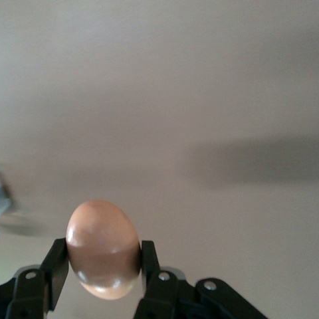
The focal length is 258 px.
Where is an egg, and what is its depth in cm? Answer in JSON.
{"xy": [102, 248], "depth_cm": 14.9}
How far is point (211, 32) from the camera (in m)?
0.221
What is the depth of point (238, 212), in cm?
29.4
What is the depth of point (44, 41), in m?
0.283
